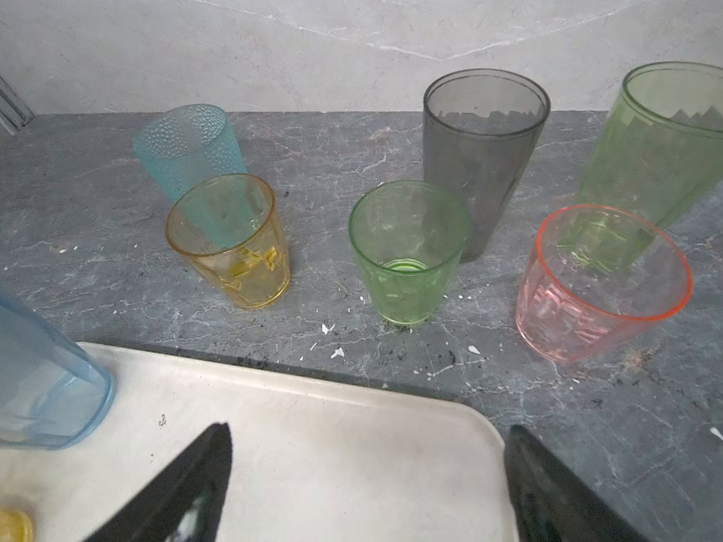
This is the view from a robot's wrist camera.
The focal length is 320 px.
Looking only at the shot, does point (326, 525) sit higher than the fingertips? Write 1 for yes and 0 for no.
0
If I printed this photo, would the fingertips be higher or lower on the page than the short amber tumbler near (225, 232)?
Lower
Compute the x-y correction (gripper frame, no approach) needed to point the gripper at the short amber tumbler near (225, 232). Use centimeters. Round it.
Left by 13 centimeters, down by 3 centimeters
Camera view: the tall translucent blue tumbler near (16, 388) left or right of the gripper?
Left
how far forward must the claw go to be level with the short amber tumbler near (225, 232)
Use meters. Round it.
About 0.22 meters
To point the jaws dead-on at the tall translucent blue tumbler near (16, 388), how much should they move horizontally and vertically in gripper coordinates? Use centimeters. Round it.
Left by 20 centimeters, down by 6 centimeters
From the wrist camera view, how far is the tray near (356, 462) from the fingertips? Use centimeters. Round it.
About 15 centimeters
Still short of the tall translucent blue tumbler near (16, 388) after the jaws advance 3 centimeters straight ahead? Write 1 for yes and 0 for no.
1
